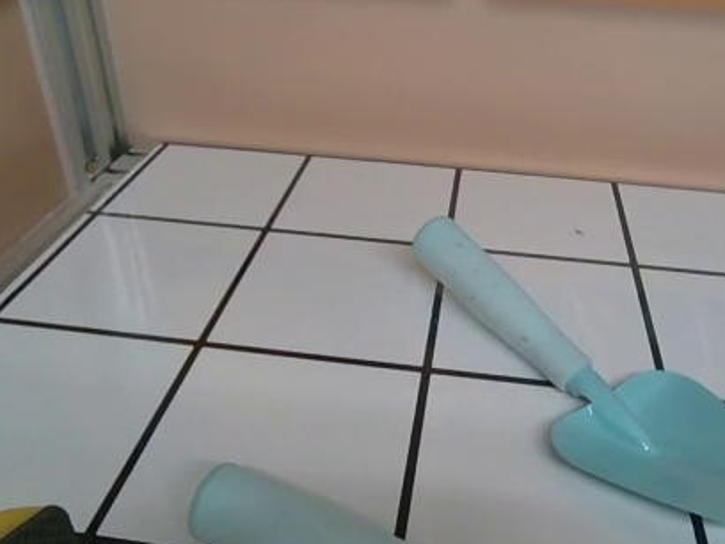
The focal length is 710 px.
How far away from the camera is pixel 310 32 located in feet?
1.543

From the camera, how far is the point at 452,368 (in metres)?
0.296

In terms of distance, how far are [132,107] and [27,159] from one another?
89mm

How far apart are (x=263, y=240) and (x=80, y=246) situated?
9.5 centimetres

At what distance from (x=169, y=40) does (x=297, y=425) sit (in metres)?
0.328

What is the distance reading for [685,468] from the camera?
241mm

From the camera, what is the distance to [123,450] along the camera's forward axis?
26.0 cm

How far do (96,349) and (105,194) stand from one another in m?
0.148

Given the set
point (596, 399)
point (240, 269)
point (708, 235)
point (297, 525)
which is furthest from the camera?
point (708, 235)

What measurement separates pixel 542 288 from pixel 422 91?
192 millimetres

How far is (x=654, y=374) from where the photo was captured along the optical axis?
27.8 centimetres

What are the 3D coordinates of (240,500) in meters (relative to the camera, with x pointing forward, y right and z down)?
(0.215, -0.037, 0.070)

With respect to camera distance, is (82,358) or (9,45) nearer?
(82,358)

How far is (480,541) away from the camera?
8.88 inches

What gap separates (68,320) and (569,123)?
331 mm

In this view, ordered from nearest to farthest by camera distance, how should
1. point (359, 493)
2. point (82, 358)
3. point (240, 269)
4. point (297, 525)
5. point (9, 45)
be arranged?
point (297, 525) → point (359, 493) → point (82, 358) → point (240, 269) → point (9, 45)

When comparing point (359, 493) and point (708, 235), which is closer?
point (359, 493)

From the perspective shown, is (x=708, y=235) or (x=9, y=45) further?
(x=9, y=45)

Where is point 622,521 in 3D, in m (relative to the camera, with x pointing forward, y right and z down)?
(0.230, 0.088, 0.084)

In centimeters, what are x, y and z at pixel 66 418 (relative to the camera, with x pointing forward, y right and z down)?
(27.4, -11.3, 5.6)

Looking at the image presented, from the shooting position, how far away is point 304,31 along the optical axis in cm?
47.0

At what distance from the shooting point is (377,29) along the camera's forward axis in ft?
1.510

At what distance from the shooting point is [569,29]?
17.19 inches
